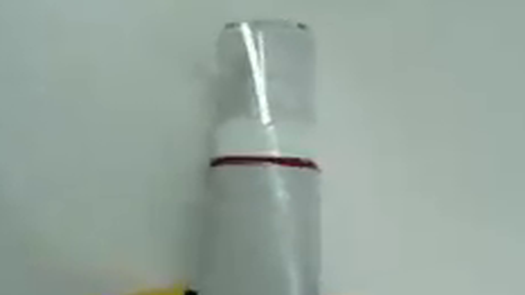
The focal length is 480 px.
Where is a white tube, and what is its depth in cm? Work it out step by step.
Position in the image: (260, 237)
Edge pixels: (202, 253), (319, 255)
Size in pixels = sqrt((319 - 202)^2 + (255 - 253)^2) = 117 px
Real size ≈ 2.7 cm
Depth = focal length * real size / size in pixels = 480 * 2.7 / 117 = 11.1 cm
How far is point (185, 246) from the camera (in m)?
0.13
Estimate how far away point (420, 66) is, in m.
0.16
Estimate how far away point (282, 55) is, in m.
0.13
